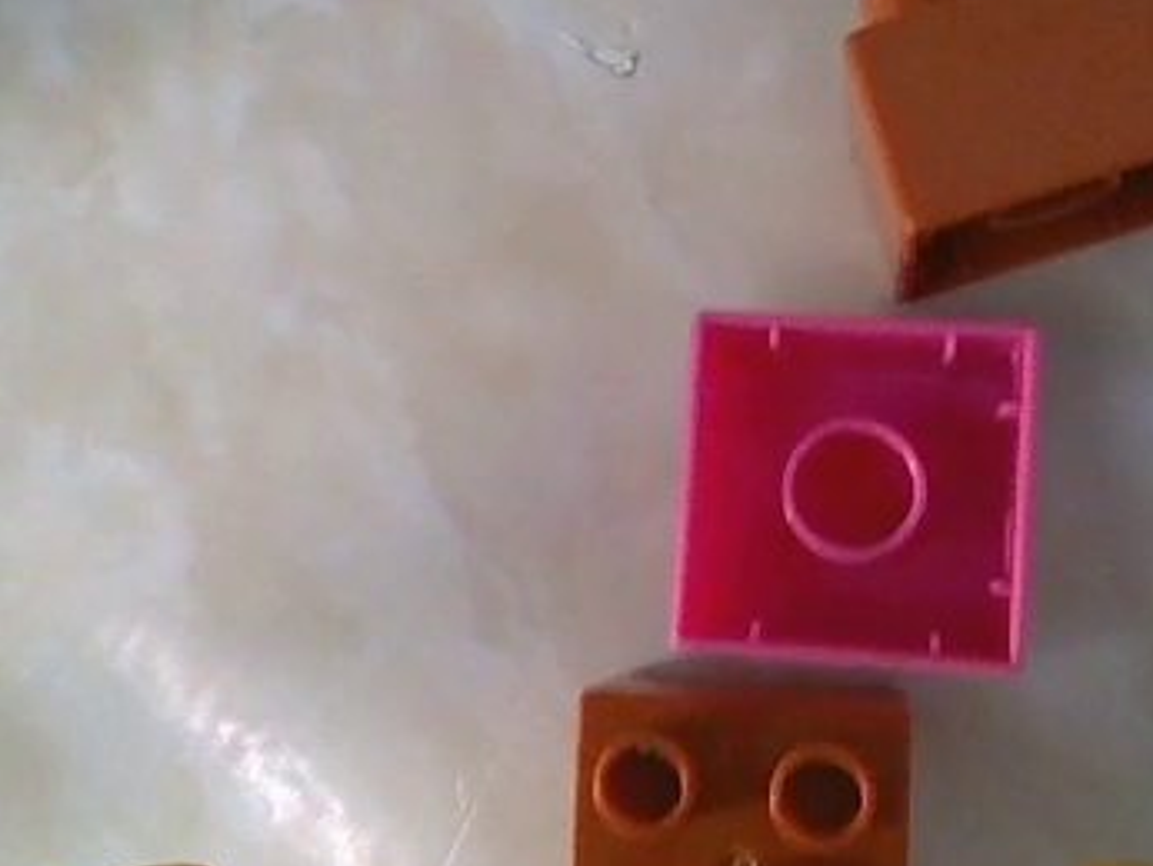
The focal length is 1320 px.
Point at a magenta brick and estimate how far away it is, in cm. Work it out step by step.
Location: (854, 497)
Edge pixels: (689, 479), (1028, 499)
Apparent span = sqrt((1028 - 689)^2 + (499 - 479)^2) = 340 px
Actual span ≈ 3.1 cm
Depth = focal length * actual span / apparent span = 1320 * 3.1 / 340 = 12.0 cm
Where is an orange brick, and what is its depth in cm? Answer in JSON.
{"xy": [744, 807], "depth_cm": 12.2}
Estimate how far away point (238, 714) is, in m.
0.150
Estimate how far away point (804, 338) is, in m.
0.124
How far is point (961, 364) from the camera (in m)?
0.123
